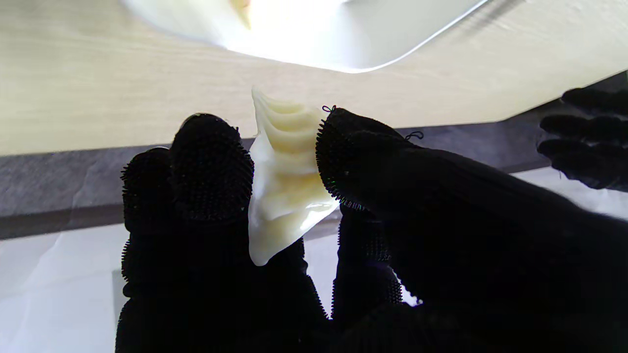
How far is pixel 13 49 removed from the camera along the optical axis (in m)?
0.15

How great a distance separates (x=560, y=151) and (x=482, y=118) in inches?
21.72

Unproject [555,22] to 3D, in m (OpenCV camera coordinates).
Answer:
(0.275, -0.171, 0.288)

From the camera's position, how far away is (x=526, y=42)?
1.055 feet

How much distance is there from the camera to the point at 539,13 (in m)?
0.26

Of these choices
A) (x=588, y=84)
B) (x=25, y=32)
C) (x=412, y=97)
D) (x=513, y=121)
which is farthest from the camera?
(x=513, y=121)

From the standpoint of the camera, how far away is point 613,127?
196 millimetres

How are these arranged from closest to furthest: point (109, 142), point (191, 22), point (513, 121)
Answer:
point (191, 22)
point (109, 142)
point (513, 121)

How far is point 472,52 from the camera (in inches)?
12.25

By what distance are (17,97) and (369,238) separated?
0.874 feet

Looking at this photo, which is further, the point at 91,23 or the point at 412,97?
the point at 412,97

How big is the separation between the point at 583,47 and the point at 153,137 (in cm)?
60.3

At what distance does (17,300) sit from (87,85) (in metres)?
0.20

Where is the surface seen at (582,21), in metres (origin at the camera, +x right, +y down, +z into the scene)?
(0.320, -0.181, 0.300)

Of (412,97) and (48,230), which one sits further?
(412,97)

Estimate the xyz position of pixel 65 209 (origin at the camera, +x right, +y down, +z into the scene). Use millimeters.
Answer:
(-238, 31, 265)

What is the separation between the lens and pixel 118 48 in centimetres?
17.7

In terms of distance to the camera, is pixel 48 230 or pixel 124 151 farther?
pixel 124 151

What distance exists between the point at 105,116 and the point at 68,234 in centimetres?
12.0

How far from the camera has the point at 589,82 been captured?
0.60 m

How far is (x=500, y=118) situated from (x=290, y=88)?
738mm

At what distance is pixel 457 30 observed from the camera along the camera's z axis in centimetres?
25.8

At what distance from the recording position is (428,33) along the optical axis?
16.2 cm
